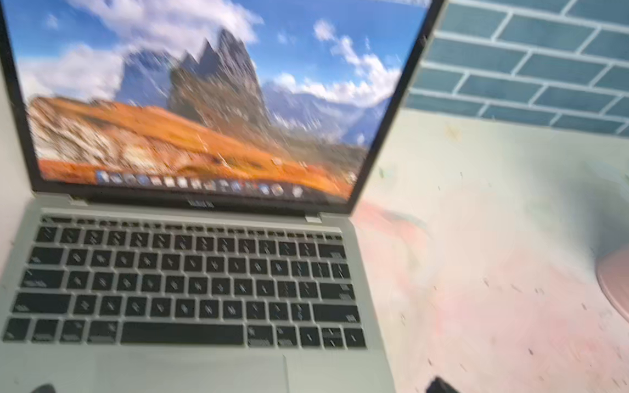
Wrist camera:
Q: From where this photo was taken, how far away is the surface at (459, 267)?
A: About 41.1 centimeters.
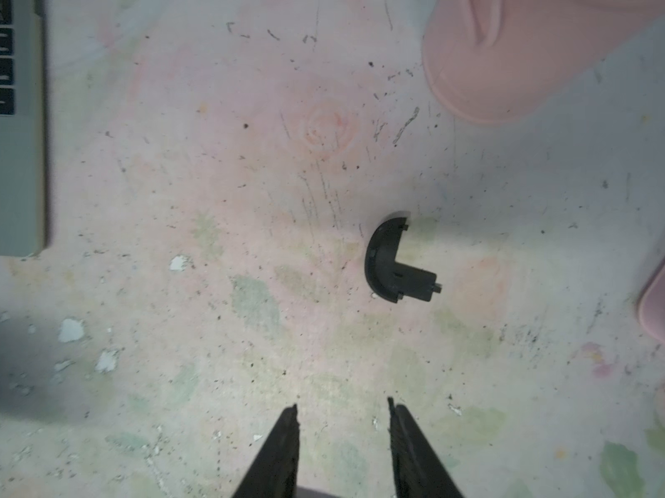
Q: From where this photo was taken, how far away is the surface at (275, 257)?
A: About 20.8 centimeters.
